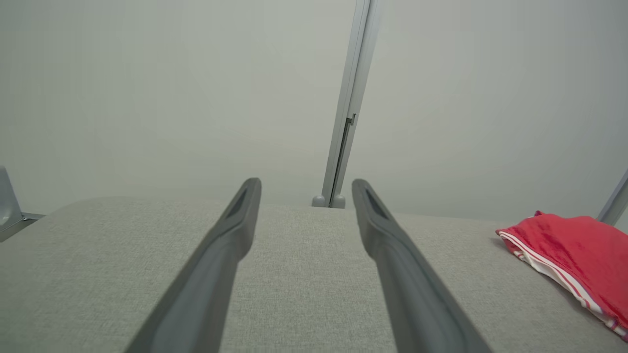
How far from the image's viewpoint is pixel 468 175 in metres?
0.802

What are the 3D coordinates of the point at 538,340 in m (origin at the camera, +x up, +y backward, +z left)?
(-0.188, -0.243, -0.244)

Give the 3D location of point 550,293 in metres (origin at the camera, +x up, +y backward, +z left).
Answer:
(-0.173, -0.310, -0.324)

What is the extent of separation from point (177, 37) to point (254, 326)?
2.187 ft

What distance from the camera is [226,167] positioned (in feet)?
2.402

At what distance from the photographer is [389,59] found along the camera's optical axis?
2.150 ft

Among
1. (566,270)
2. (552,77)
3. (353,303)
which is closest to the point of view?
(353,303)

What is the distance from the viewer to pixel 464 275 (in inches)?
12.75

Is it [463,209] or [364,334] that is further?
[463,209]

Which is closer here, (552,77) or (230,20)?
(230,20)

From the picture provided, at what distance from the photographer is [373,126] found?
726mm

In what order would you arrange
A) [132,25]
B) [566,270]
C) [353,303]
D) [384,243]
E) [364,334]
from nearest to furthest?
1. [384,243]
2. [364,334]
3. [353,303]
4. [566,270]
5. [132,25]

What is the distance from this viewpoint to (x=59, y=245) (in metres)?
0.291

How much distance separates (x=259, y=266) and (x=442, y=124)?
68.5cm

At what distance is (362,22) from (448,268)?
589 mm

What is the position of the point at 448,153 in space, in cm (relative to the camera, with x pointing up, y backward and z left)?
(4.7, -77.0, -43.5)

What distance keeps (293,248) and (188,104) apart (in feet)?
1.751

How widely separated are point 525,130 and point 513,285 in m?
0.661

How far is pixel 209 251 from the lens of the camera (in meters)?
0.071

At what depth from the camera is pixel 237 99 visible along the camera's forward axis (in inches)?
25.96

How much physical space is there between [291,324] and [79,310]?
0.203 meters

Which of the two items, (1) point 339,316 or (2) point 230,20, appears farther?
(2) point 230,20

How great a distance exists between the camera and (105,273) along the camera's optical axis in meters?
0.258
